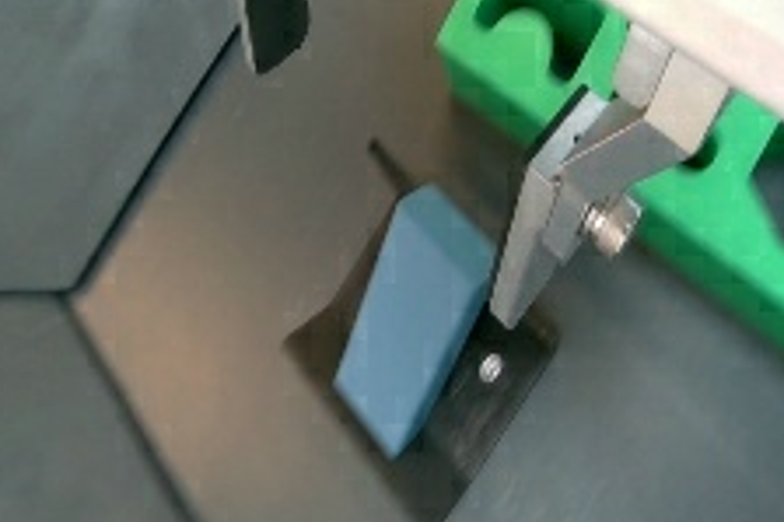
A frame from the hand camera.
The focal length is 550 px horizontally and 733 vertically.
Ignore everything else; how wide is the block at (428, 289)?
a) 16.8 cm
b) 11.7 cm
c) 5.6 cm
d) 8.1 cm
c
